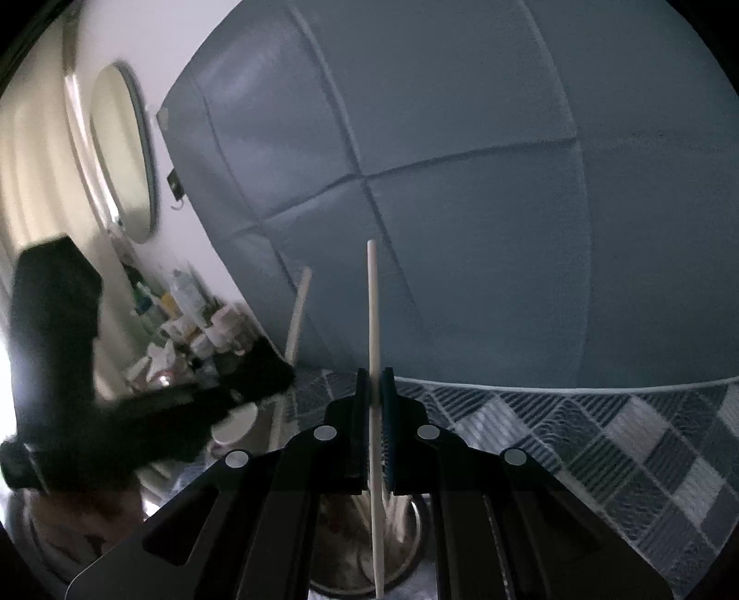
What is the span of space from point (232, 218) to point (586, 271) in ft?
1.615

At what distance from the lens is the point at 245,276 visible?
1.643 ft

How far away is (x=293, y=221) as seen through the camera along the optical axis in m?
0.355

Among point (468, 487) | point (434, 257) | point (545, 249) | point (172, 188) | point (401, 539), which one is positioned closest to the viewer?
point (468, 487)

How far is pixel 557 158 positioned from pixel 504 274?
0.419ft

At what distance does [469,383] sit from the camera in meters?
0.389

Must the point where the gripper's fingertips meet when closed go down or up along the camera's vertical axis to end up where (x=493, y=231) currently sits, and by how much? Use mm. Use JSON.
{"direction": "up", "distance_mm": 107}

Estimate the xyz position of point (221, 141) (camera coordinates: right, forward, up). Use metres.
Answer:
(-0.215, 0.323, 0.242)

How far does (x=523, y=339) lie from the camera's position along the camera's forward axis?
294 mm

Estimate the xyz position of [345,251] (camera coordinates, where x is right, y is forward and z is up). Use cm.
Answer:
(-2.8, 34.5, 6.8)

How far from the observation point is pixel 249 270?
48.4 centimetres

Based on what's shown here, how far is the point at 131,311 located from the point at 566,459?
1216 mm

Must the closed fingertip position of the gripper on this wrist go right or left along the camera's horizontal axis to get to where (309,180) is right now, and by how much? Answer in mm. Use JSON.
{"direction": "left", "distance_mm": 70}

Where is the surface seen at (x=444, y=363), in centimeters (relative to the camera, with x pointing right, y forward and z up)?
(10.6, 38.7, -8.0)

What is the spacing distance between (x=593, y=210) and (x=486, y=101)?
128mm

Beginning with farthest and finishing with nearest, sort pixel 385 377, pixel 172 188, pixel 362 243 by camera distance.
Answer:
pixel 172 188 → pixel 362 243 → pixel 385 377

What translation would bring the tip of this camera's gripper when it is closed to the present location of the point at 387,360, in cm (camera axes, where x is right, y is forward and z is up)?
(2.9, 31.6, -4.8)

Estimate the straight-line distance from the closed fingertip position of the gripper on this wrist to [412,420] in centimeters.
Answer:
4.1

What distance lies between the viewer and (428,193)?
0.248 metres

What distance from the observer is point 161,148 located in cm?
39.4

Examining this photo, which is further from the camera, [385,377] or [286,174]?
[286,174]

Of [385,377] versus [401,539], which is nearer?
[385,377]

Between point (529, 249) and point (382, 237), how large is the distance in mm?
155

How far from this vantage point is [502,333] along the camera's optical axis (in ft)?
1.001

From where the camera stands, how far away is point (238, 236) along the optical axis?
437 mm

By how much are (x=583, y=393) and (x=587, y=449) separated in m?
0.087
